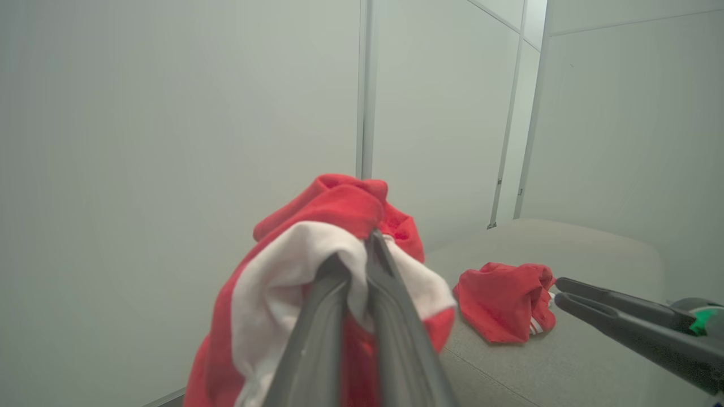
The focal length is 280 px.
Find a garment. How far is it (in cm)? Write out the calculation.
Pixel: (501, 291)
Opposite edges: (504, 264), (504, 342)
Span in pixels = 342 - 264 = 78 px
True span ≈ 12.3 cm
Depth = focal length * true span / span in pixels = 280 * 12.3 / 78 = 44.2 cm
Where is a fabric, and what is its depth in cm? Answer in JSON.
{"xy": [318, 228], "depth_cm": 7.9}
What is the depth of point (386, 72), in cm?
86.6
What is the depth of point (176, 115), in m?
0.533
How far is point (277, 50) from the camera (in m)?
0.634
